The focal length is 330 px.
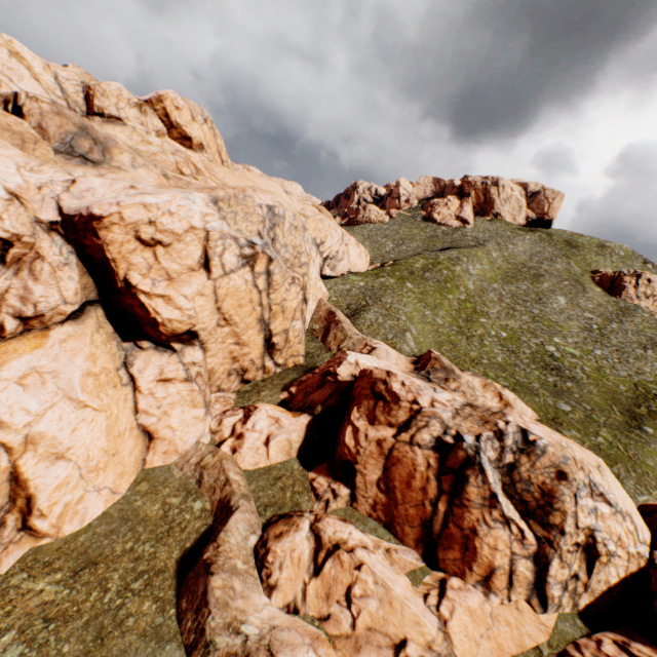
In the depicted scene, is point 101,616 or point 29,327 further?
point 29,327

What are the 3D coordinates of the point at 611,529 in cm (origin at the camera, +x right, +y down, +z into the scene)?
(1404, 997, 1631)

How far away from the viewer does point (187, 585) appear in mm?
13680

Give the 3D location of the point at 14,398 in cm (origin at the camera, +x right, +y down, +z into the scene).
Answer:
(-1460, 327, 1530)

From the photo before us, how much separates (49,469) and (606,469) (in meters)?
29.5

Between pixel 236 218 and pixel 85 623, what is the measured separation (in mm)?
23231

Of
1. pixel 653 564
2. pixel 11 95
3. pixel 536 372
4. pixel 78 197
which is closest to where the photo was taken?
pixel 653 564

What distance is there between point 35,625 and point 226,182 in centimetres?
3944

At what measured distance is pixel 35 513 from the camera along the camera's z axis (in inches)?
580

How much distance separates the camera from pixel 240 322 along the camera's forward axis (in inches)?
994

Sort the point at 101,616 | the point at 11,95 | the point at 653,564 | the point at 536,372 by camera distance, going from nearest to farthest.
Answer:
the point at 101,616, the point at 653,564, the point at 11,95, the point at 536,372

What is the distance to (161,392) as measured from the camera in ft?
68.4

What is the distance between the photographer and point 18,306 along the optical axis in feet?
57.0

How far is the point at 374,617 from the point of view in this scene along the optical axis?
13.6 meters

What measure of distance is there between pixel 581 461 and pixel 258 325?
22.6 m

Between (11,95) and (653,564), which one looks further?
(11,95)

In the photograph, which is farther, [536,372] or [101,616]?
[536,372]

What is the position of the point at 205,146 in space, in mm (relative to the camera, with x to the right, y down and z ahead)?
(-16245, -24129, 43500)

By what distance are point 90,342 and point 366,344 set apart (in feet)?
75.2

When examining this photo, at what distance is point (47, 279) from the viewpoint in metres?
17.9

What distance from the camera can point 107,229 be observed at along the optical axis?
18422 mm

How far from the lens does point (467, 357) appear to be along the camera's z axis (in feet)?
128

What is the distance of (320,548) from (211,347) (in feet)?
48.1
